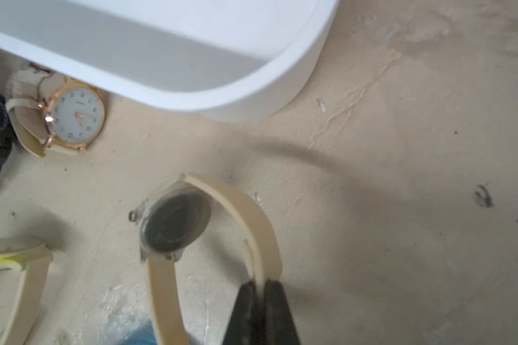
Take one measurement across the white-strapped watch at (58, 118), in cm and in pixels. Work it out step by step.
Real size ≈ 5.9 cm
Edge pixels: (6, 97), (98, 134)
Apparent size = √((98 - 6)² + (134 - 97)²) = 99 px
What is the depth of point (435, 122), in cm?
15.0
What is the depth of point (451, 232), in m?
0.139
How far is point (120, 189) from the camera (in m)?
0.176
